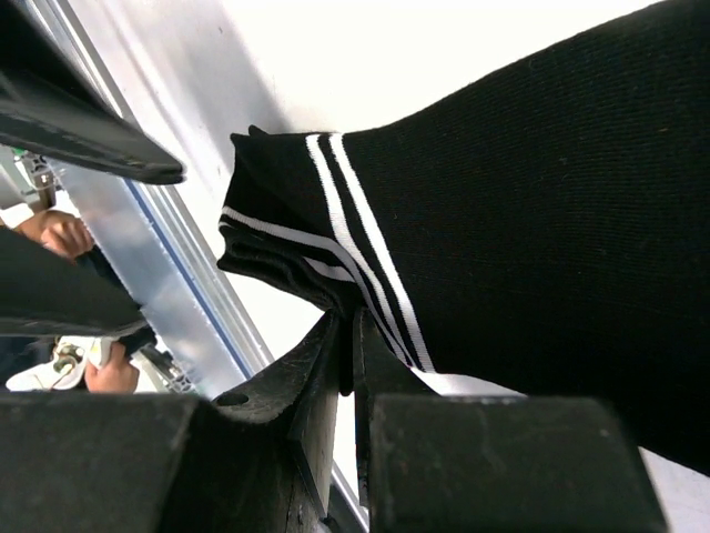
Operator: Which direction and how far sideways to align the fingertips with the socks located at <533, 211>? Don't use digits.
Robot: right thirty-eight millimetres
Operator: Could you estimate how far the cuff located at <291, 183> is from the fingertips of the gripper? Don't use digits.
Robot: forty-nine millimetres
